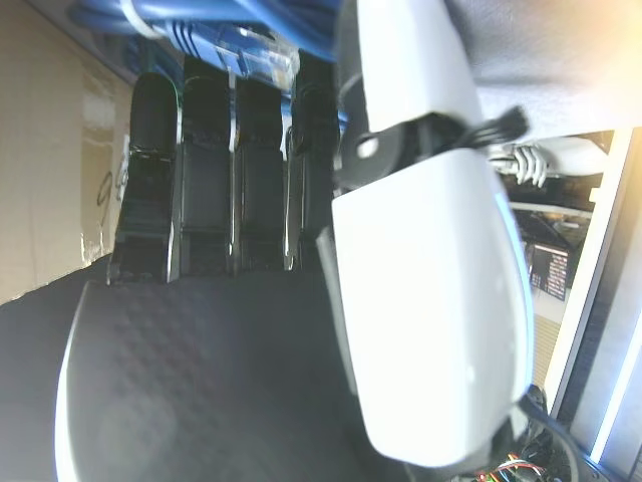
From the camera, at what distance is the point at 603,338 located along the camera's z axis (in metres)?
0.38

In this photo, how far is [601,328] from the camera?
15.09 inches

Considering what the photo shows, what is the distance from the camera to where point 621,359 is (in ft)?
1.17

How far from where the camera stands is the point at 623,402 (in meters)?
0.35

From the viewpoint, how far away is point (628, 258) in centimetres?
36.6

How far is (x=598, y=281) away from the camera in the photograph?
395mm

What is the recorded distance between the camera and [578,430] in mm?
382

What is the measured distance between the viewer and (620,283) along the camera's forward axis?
14.57 inches

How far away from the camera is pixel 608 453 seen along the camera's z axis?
0.35 m
